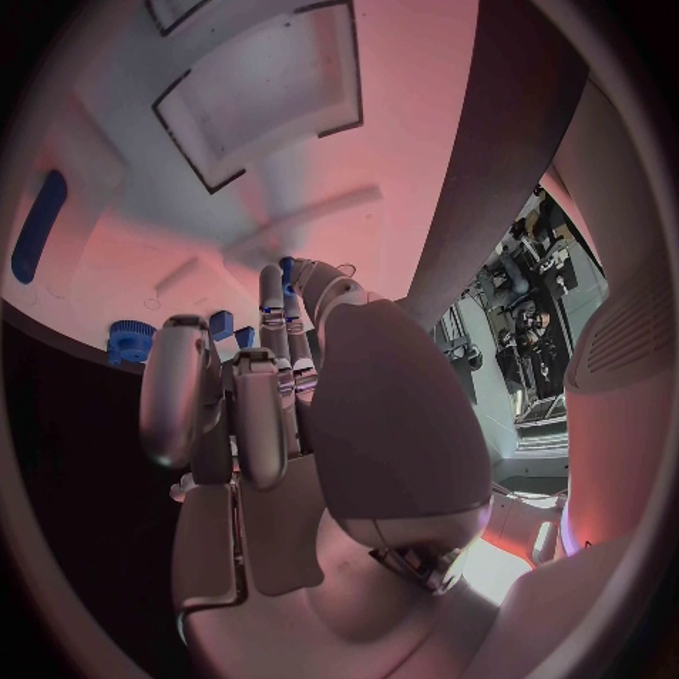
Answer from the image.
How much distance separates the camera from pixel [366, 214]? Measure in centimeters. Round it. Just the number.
11
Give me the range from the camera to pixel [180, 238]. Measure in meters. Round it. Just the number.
0.09
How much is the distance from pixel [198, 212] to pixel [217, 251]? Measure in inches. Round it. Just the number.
1
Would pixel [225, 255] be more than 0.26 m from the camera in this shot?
no
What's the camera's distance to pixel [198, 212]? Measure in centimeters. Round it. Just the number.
8
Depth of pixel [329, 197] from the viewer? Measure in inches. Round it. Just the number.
4
